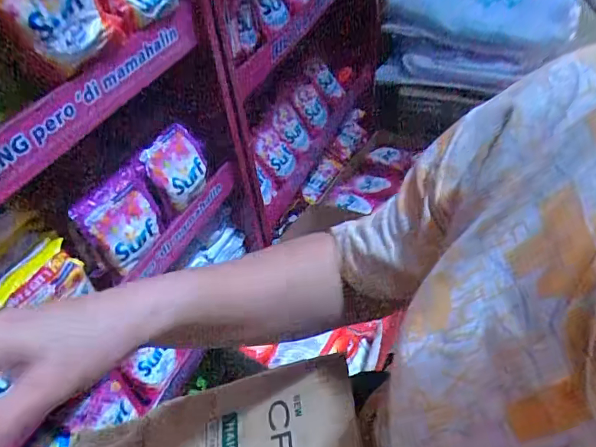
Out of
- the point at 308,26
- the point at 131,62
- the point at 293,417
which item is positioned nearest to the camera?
the point at 293,417

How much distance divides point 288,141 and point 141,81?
1.505 feet

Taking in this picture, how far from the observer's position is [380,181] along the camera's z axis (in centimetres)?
110.3

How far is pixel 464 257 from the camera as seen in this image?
0.855 ft

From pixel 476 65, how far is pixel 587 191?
1211mm

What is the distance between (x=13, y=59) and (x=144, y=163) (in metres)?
0.19

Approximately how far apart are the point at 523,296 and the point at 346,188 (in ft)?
2.82

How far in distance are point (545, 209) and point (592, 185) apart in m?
0.02

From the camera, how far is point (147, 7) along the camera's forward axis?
0.48 meters

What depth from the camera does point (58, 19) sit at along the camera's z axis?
1.246 feet

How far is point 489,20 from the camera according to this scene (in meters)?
1.26

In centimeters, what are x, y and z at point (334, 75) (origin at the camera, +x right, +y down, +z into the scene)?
(8.4, -34.1, 106.7)

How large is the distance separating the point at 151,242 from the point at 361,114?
797 millimetres

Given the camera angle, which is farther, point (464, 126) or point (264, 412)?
point (264, 412)

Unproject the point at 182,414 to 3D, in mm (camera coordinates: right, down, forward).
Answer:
(-122, 202, 490)

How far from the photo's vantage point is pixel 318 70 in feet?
3.26

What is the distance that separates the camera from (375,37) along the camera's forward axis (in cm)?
115.9

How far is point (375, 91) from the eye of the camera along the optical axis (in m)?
1.23

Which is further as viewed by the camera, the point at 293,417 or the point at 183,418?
the point at 183,418

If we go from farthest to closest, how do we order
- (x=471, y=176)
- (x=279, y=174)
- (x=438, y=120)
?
1. (x=438, y=120)
2. (x=279, y=174)
3. (x=471, y=176)

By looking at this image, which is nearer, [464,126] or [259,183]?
[464,126]

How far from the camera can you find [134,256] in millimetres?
552

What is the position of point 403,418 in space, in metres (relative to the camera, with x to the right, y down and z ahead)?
(0.062, 0.115, 0.273)
